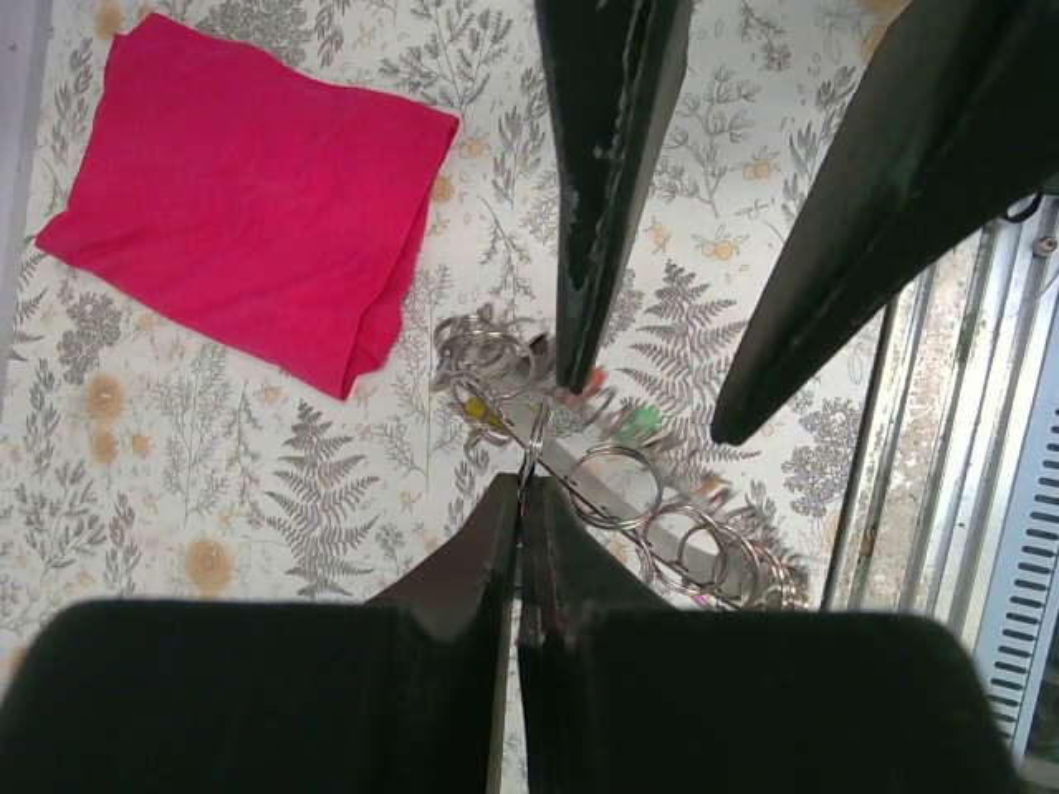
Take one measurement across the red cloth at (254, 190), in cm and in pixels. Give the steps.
True size ~ 21.4 cm
Edges: (200, 331), (299, 75)
Size in the image = sqrt((299 - 200)**2 + (331 - 75)**2) = 274 px
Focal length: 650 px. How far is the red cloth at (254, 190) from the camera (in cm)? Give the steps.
Depth = focal length * true size / size in the image = 650 * 21.4 / 274 = 50.8 cm
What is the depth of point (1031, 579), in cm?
39.9
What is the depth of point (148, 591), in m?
0.543
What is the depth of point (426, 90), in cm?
47.7
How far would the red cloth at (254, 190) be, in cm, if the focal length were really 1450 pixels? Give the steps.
Depth = focal length * true size / size in the image = 1450 * 21.4 / 274 = 113.2 cm
